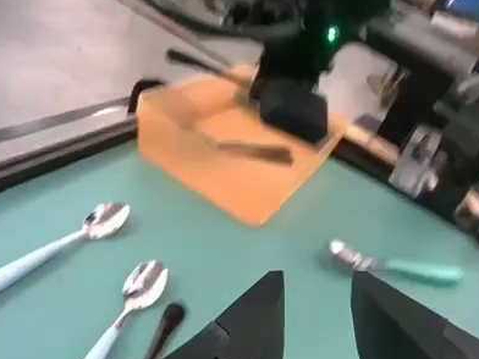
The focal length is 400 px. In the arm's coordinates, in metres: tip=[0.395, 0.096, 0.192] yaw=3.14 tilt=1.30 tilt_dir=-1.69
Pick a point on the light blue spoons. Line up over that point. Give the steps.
Light blue spoons: pixel (5, 277)
Where the gripper would land: below the picture
Gap right in the picture ~ -0.148 m
Gap up in the picture ~ 0.122 m
Picture right, in the arm's axes = (cos(yaw), sin(yaw)) = (cos(3.14), sin(3.14)) = (-1.000, 0.002)
Picture up, in the arm's axes = (-sin(yaw), cos(yaw)) = (-0.002, -1.000)
Move = gap right * picture right + gap up * picture up = -0.148 * (-1.000, 0.002) + 0.122 * (-0.002, -1.000) = (0.148, -0.122) m
Goal = tip + move = (0.395, 0.096) + (0.148, -0.122) = (0.543, -0.026) m
Length of the move = sqrt(0.148**2 + (-0.122)**2) = 0.192 m
Lined up to begin with (within 0.02 m)? 0.192 >= 0.02, so no
